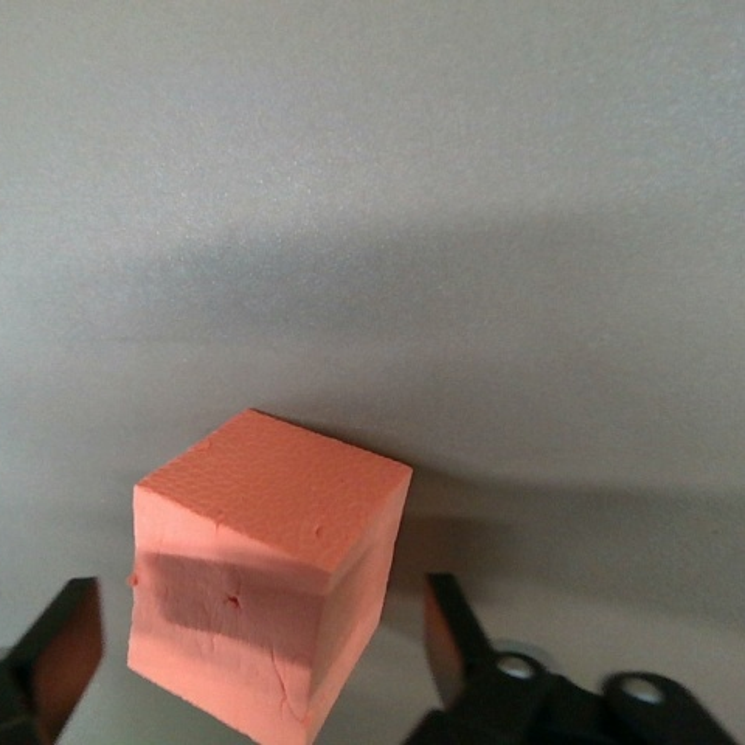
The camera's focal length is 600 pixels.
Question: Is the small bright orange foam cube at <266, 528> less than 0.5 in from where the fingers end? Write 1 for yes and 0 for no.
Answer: 0

